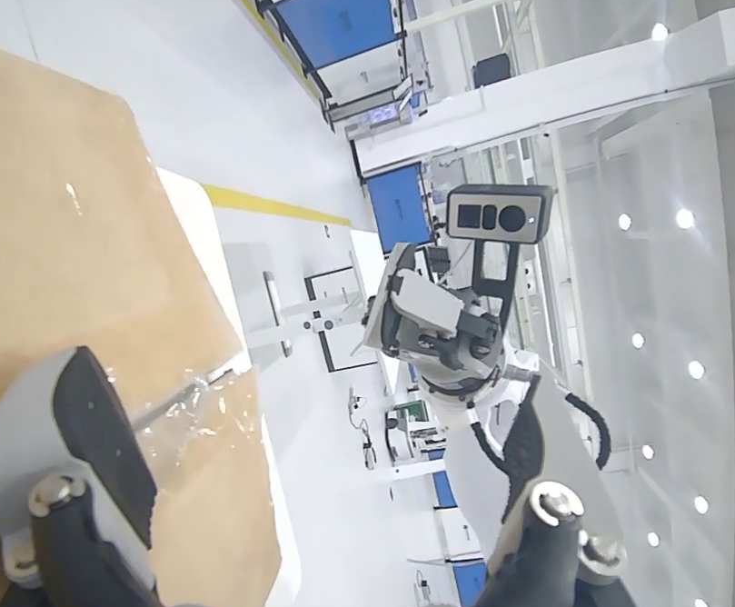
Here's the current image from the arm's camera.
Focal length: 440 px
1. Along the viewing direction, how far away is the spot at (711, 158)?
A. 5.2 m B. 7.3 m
A. 5.2 m
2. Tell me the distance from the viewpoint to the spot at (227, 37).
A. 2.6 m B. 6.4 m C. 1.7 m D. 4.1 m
A. 2.6 m
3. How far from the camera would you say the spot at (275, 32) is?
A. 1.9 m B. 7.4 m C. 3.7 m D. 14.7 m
C. 3.7 m
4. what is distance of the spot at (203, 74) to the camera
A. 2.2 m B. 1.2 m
A. 2.2 m
